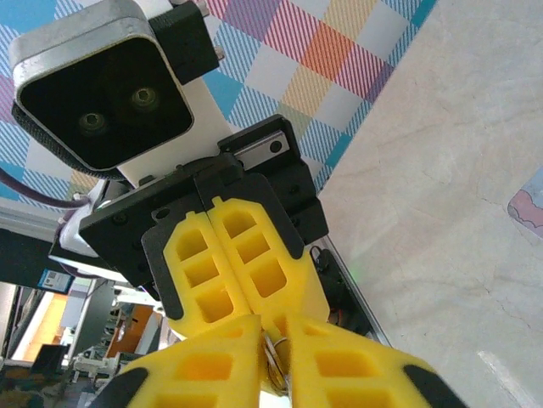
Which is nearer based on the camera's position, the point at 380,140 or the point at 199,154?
the point at 199,154

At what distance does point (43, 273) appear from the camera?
0.860m

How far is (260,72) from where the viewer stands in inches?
26.92

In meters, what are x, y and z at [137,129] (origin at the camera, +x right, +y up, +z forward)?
(-0.045, 0.026, 0.114)

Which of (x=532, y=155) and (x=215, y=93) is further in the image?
(x=215, y=93)

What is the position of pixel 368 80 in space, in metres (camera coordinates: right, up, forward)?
(0.224, 0.276, 0.736)

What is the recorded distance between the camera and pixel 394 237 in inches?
20.64

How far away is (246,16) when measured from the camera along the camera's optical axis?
628 millimetres

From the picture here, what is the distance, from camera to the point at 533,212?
0.287 metres

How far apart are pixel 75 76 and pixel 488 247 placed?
439 mm

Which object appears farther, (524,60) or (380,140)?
(380,140)

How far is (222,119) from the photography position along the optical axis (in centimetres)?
14.7

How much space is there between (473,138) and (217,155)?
43.8 centimetres

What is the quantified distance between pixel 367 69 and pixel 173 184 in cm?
70.2

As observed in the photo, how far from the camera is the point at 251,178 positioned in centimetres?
12.7

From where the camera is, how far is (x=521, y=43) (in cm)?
43.2

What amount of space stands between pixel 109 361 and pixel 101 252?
3.752 m
